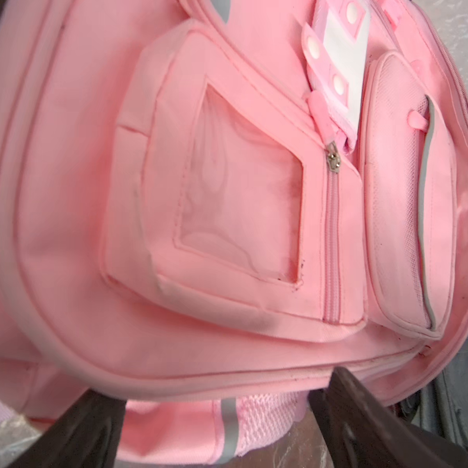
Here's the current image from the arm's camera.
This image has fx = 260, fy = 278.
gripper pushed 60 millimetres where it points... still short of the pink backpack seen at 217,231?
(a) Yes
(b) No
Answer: (b) No
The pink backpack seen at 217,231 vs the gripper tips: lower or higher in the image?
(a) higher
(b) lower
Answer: (a) higher
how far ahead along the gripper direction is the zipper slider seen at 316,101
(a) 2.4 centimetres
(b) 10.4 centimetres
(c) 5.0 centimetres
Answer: (b) 10.4 centimetres
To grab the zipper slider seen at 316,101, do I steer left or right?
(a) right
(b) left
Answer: (a) right
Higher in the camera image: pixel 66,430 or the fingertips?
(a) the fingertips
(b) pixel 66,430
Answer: (a) the fingertips
